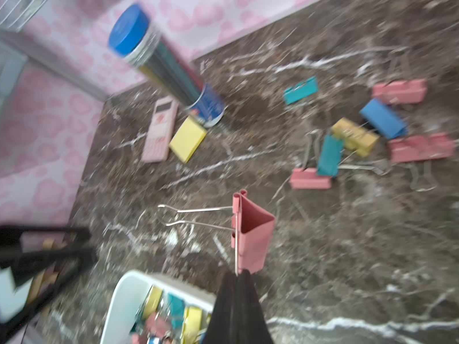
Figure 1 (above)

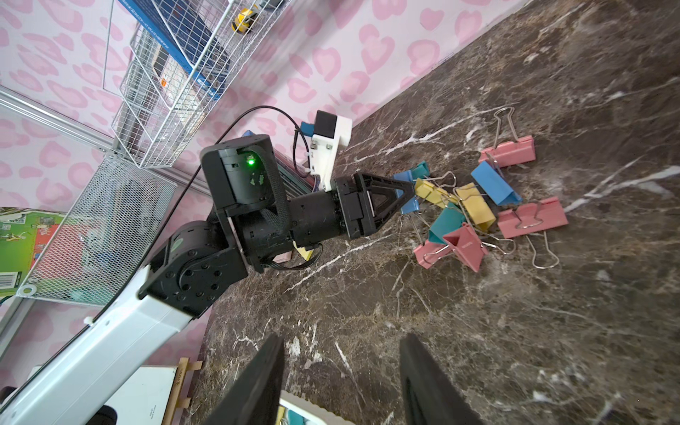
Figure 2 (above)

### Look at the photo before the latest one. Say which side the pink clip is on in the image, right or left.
right

